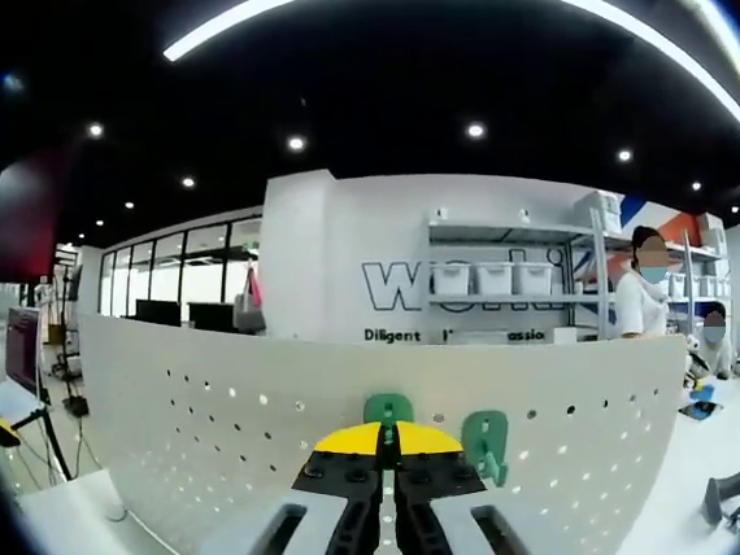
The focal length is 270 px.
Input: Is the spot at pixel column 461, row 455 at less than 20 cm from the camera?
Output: yes
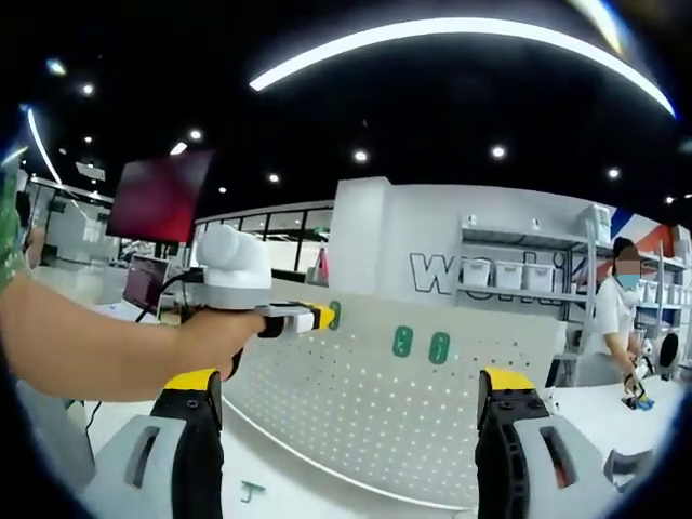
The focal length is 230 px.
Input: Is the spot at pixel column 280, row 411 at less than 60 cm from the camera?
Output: yes
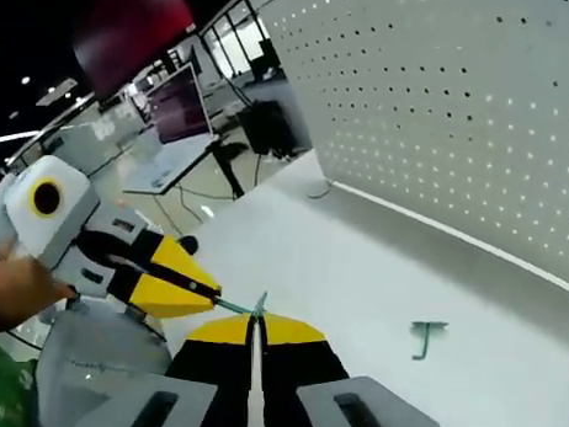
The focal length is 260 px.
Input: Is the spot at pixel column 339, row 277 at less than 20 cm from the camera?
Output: no
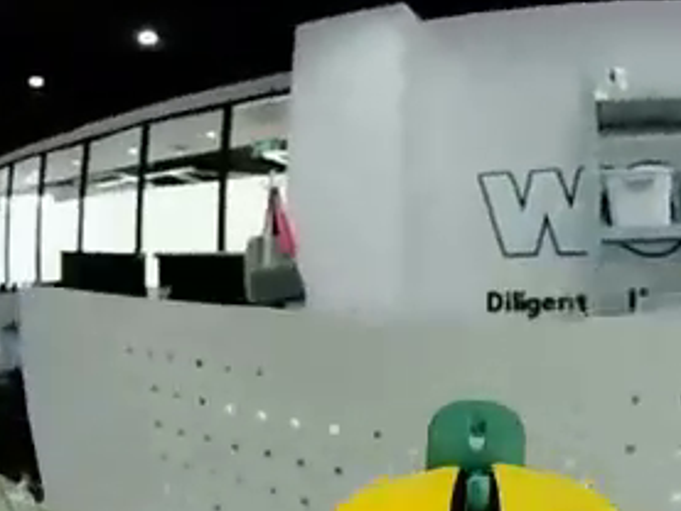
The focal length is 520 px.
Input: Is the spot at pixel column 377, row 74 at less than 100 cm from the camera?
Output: no
